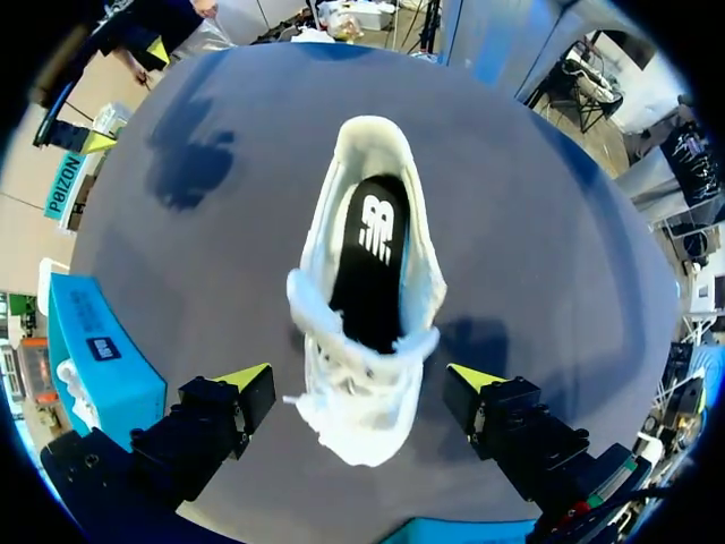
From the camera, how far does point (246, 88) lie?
28.2cm

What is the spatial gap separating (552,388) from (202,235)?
1.614 ft

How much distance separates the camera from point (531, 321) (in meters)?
0.219

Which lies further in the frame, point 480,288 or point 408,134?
point 408,134

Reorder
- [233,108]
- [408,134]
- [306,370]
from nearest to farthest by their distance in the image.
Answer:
[306,370]
[408,134]
[233,108]

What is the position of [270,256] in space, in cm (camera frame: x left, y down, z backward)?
(9.8, -2.2, -24.7)

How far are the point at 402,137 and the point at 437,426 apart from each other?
272mm

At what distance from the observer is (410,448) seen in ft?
0.707

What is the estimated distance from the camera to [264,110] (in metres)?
0.272

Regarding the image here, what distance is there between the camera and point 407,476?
0.211 m

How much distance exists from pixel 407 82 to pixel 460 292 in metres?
0.305

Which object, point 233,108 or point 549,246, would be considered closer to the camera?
point 549,246

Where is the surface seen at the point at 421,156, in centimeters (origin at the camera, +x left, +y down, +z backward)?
(-7.1, -13.9, -24.6)

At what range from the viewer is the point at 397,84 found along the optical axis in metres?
0.260

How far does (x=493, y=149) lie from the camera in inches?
9.50

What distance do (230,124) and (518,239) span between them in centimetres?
43.1

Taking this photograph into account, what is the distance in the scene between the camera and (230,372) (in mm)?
239

